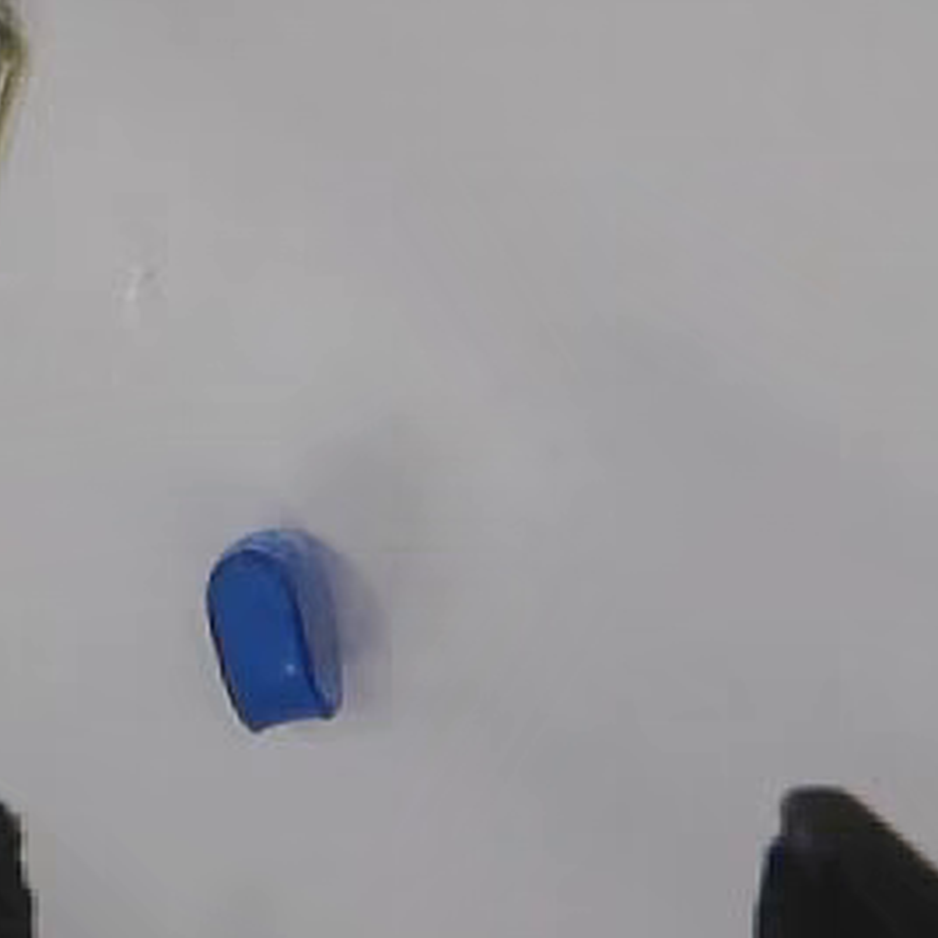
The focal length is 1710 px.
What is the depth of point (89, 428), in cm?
37.7
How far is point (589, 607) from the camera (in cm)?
36.1
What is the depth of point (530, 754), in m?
0.363
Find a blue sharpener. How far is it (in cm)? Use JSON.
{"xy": [274, 631], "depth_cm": 33.6}
